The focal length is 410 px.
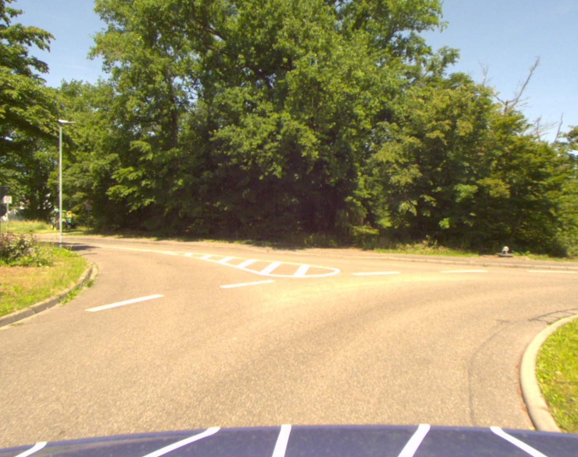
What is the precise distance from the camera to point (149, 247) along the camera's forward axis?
22.4m

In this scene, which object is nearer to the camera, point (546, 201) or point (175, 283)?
point (175, 283)

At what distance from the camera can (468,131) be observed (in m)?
16.7

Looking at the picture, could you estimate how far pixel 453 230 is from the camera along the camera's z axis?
1913cm

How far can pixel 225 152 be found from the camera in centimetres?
2280

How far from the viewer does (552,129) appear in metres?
19.5

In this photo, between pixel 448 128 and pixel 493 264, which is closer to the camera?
pixel 493 264

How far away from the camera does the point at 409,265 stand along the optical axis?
15.4 meters

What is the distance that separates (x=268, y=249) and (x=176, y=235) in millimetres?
9650

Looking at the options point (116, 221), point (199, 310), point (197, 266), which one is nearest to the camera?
point (199, 310)

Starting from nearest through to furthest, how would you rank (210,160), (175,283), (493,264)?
1. (175,283)
2. (493,264)
3. (210,160)

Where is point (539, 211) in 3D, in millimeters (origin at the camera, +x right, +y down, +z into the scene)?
(10716, -721, 17539)

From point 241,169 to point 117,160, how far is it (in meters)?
10.7

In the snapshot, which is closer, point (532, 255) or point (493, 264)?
point (493, 264)

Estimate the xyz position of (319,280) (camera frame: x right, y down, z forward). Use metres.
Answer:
(0.84, 1.39, 11.02)

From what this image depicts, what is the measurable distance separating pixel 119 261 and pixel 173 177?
12.2 metres

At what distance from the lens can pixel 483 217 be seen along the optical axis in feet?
59.6

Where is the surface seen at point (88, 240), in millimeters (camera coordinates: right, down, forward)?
(-13095, 798, 26685)

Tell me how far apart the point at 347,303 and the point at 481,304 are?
270 centimetres

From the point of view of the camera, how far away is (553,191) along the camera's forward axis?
16.6 meters

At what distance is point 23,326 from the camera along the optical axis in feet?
21.1

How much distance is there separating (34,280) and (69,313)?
10.8ft

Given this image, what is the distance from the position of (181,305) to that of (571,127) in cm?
1933
